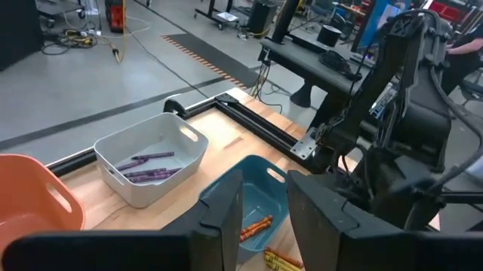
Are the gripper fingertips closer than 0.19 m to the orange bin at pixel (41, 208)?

no

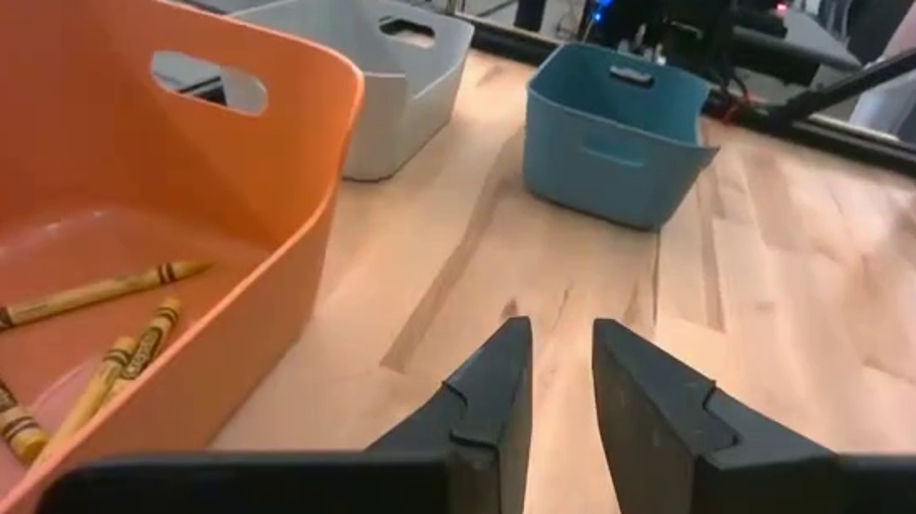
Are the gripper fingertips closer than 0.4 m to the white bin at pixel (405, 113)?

yes

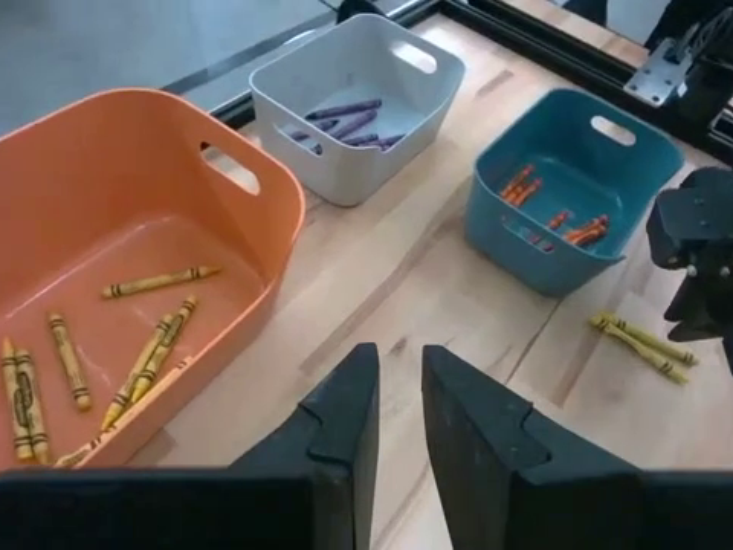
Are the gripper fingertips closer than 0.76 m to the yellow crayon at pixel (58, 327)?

yes

